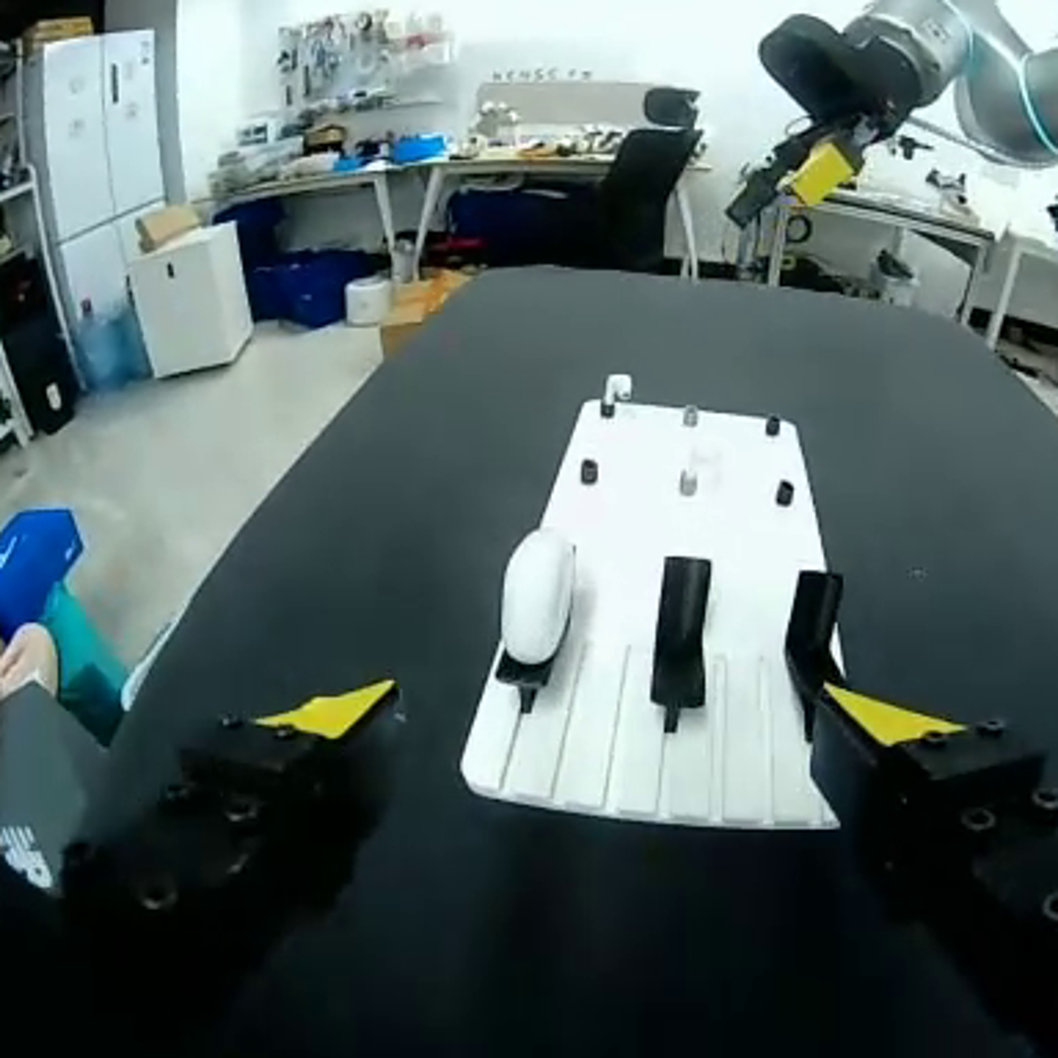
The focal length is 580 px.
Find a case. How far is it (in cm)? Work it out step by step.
Position in the image: (535, 602)
Edges: (529, 665), (544, 528)
Span in the image = √((544 - 529)² + (665 - 528)²) = 138 px
Real span ≈ 5.5 cm
Distance = focal length × real span / span in the image = 580 × 5.5 / 138 = 23.1 cm
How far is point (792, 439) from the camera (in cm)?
40.7
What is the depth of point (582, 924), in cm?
16.0
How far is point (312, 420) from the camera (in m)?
1.857
